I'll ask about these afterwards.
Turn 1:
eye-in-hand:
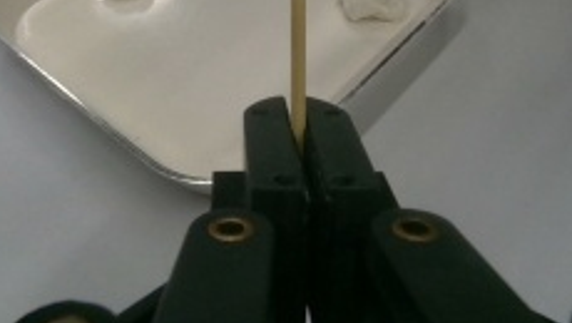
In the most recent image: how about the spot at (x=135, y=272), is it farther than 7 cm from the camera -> yep
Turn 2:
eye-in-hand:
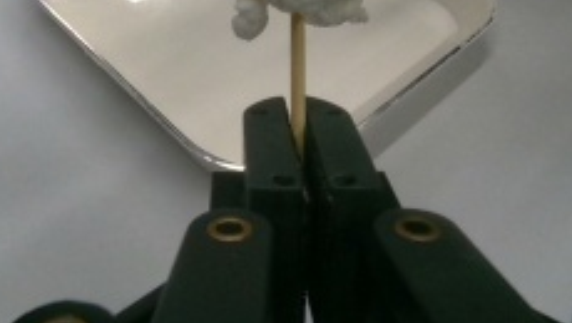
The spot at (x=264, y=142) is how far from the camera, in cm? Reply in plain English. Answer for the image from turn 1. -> The camera's distance to the spot at (x=264, y=142) comes out to 8.9 cm.
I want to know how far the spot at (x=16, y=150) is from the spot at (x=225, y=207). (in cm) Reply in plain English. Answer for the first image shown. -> As the crow flies, the spot at (x=16, y=150) to the spot at (x=225, y=207) is 12.7 cm.
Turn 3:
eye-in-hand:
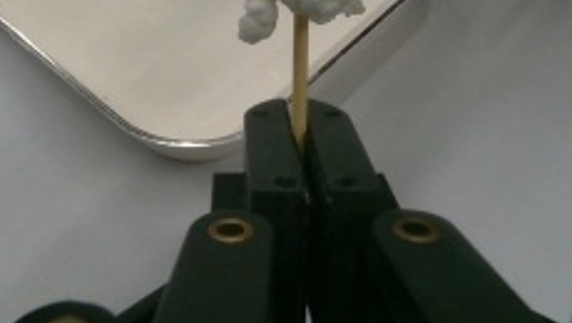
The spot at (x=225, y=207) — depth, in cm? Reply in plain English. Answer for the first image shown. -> The spot at (x=225, y=207) is at a depth of 8.3 cm.
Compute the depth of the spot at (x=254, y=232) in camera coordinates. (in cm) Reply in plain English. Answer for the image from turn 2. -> The distance from the camera to the spot at (x=254, y=232) is 7.1 cm.
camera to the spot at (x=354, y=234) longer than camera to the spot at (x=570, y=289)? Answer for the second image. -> nope
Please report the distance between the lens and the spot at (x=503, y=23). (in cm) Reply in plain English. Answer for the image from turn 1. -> From the lens, the spot at (x=503, y=23) is about 21.8 cm away.
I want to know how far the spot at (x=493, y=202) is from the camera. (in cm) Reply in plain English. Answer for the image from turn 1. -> Looking through the camera, the spot at (x=493, y=202) is about 17.1 cm away.
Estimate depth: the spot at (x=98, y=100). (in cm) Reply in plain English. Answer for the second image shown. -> The range from the camera to the spot at (x=98, y=100) is 18.0 cm.
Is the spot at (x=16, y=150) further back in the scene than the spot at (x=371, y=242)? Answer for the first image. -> yep
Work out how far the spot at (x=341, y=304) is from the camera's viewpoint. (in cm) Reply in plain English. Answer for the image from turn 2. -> Seen from the camera, the spot at (x=341, y=304) lies at a depth of 8.1 cm.
